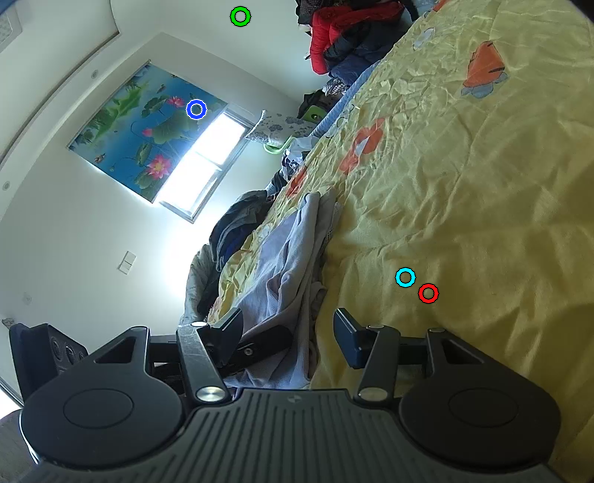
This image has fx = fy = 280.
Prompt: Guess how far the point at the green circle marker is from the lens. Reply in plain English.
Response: The camera depth at the point at the green circle marker is 181.6 cm.

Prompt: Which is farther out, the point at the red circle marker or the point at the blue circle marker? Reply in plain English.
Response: Out of the point at the red circle marker and the point at the blue circle marker, the one further from the camera is the point at the blue circle marker.

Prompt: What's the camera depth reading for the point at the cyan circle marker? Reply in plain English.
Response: The distance from the camera to the point at the cyan circle marker comes out to 13.7 cm.

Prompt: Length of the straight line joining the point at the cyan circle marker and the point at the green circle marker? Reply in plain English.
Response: The point at the cyan circle marker and the point at the green circle marker are 276.2 cm apart.

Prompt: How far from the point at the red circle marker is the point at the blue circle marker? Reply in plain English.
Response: A string stretched from the point at the blue circle marker to the point at the red circle marker would measure 274.9 cm.

